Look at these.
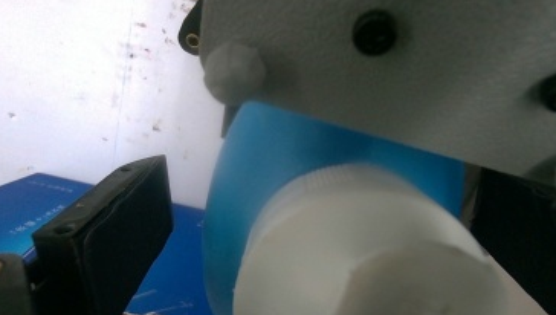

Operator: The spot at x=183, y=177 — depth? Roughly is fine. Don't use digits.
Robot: fourteen inches
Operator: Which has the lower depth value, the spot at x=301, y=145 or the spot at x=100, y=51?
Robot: the spot at x=301, y=145
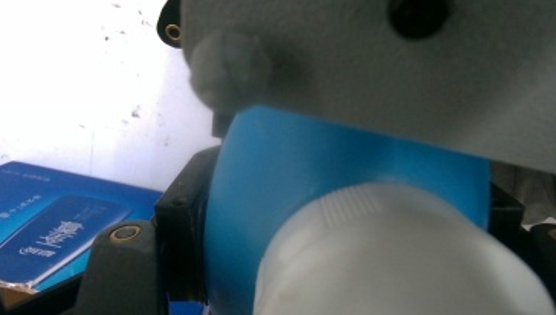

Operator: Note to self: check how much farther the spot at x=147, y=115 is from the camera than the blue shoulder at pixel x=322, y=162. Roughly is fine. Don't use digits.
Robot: eleven inches
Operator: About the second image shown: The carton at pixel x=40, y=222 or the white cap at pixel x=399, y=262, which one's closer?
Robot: the white cap
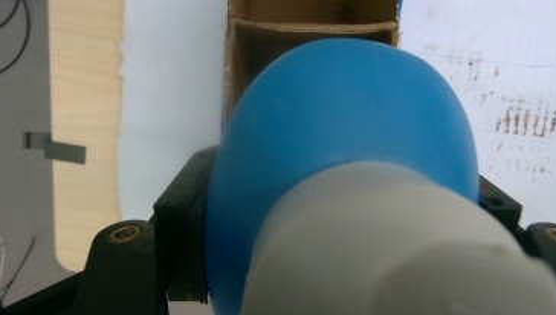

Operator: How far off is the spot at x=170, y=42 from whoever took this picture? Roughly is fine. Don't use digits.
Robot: fourteen inches
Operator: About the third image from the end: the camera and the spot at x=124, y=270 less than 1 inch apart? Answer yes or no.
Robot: no
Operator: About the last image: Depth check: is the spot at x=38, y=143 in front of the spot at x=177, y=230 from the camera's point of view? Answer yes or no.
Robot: no
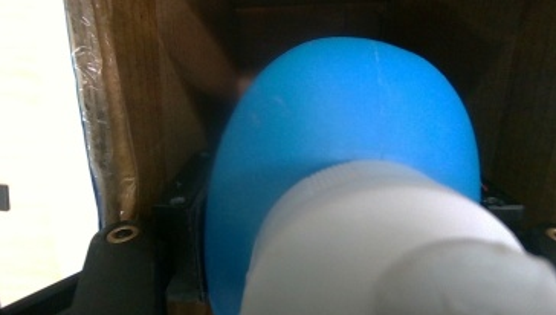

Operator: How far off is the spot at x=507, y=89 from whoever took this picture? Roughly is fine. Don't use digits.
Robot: three inches
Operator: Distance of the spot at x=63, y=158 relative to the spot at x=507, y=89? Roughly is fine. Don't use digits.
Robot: eleven inches
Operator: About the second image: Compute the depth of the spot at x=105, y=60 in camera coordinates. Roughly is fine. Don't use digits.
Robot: thirteen inches
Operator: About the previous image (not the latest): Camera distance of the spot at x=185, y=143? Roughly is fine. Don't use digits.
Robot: fifteen inches
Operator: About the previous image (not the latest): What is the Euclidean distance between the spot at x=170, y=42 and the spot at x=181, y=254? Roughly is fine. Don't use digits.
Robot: twelve inches
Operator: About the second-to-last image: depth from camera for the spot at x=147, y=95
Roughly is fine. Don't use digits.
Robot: fourteen inches
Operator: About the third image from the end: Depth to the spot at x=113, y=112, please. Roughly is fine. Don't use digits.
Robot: thirteen inches
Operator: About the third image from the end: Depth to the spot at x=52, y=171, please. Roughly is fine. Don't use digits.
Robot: fourteen inches
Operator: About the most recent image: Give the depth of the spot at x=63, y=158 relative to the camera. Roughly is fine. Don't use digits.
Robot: ten inches
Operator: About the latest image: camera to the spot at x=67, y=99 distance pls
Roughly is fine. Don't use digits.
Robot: nine inches
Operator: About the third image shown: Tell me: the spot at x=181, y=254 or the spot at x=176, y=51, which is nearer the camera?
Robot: the spot at x=181, y=254
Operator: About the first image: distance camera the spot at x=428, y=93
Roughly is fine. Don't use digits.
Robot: two inches
